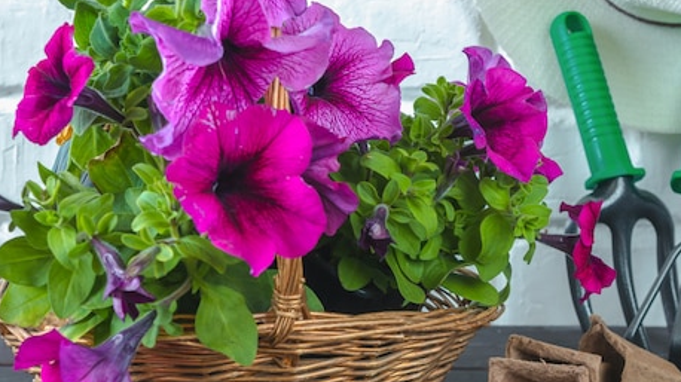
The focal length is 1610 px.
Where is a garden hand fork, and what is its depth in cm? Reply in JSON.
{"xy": [610, 173], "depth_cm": 121.6}
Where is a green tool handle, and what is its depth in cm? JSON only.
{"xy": [591, 100], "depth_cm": 123.0}
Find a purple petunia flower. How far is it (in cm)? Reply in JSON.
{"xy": [226, 60], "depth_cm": 77.2}
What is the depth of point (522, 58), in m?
1.29
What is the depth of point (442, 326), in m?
0.90
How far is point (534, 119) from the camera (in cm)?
87.9
